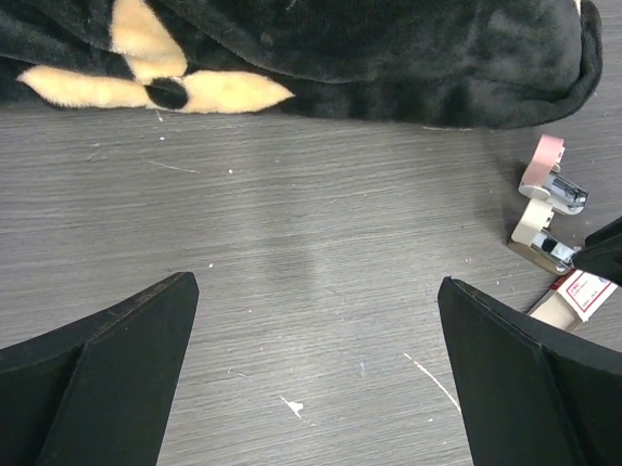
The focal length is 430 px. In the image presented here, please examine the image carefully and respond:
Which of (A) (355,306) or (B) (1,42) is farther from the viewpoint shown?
(A) (355,306)

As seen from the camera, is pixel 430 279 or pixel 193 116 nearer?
pixel 193 116

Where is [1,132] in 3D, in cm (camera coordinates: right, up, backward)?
(-22.0, 7.1, -30.6)

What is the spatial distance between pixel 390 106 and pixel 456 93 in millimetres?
49

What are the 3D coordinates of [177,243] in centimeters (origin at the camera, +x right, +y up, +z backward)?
(-10.0, -0.8, -32.1)

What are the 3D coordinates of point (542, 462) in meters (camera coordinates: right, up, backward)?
(0.045, -0.044, -0.080)

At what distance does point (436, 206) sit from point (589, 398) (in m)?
0.298

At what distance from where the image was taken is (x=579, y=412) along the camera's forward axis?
6.8 centimetres

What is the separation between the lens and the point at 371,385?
339 mm

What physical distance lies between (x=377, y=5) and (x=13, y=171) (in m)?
0.271

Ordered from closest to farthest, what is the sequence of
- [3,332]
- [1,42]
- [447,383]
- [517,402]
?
[517,402]
[1,42]
[3,332]
[447,383]

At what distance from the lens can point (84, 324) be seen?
0.097m

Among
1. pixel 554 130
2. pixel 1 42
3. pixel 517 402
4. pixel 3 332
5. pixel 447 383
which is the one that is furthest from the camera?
pixel 554 130

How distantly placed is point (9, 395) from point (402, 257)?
1.014 ft

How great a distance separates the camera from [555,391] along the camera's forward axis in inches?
2.98

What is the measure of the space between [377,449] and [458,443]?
0.232ft

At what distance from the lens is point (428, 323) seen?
34.8 centimetres

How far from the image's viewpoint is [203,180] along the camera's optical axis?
32.5cm

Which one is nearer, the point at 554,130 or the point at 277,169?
the point at 277,169

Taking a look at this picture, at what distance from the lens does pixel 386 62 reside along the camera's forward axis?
0.894 feet

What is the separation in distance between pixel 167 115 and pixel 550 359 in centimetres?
31.0

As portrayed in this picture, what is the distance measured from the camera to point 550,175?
34.9cm

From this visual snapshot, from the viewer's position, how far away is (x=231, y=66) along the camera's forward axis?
10.66 inches
